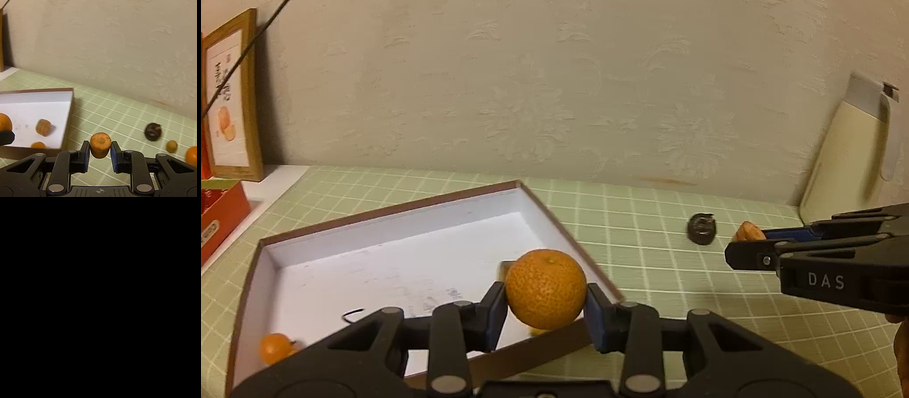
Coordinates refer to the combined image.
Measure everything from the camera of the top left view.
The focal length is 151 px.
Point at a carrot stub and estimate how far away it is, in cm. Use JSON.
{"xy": [100, 147], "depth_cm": 13.1}
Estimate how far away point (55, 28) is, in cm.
47.1
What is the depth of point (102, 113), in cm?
38.4
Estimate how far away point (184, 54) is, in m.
0.31
